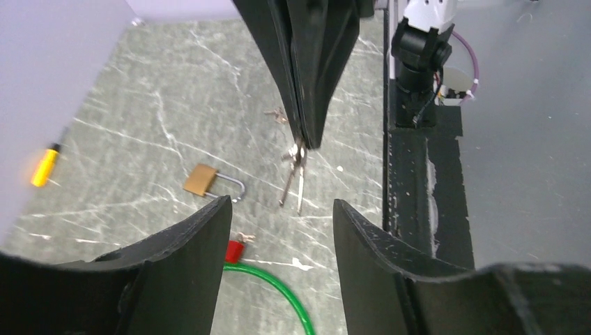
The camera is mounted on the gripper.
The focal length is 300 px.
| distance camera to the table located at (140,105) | 69.1 cm |
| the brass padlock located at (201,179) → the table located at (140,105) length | 28.5 cm |
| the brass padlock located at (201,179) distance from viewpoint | 55.1 cm |
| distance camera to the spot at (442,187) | 48.1 cm |
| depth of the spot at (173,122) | 64.8 cm |
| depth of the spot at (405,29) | 45.9 cm |
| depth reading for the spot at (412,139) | 53.1 cm |
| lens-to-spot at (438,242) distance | 44.3 cm |
